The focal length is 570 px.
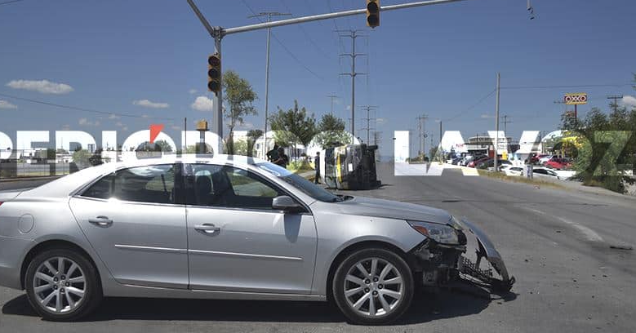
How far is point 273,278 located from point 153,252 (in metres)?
1.09

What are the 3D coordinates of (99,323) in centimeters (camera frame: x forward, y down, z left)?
(514, 140, 196)

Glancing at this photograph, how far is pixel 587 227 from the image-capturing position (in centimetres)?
1222

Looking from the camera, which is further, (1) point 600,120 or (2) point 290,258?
(1) point 600,120

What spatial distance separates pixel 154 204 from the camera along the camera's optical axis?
206 inches

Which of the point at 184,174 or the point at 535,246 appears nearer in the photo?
the point at 184,174

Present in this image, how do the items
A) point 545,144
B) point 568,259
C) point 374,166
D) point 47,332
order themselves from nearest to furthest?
point 47,332
point 568,259
point 374,166
point 545,144

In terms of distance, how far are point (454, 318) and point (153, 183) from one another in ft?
10.0

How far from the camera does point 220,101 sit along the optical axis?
15918 mm

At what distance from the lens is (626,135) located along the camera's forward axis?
93.7ft

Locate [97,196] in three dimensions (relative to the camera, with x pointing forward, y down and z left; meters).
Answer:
(5.34, 0.28, 2.06)

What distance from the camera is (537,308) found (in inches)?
223

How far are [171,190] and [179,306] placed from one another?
48.7 inches

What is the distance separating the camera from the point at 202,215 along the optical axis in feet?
16.8

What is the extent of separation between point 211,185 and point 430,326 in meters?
2.34

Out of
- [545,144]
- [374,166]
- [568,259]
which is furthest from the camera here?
[545,144]

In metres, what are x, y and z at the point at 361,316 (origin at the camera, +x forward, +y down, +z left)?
(5.03, 1.30, -0.37)

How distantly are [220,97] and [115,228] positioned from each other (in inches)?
430

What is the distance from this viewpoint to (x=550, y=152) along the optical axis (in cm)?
6638

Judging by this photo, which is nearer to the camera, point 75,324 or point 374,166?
point 75,324

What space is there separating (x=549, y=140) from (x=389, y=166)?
73.9ft

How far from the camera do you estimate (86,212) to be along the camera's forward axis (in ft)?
17.1

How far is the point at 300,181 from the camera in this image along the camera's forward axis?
19.1 ft
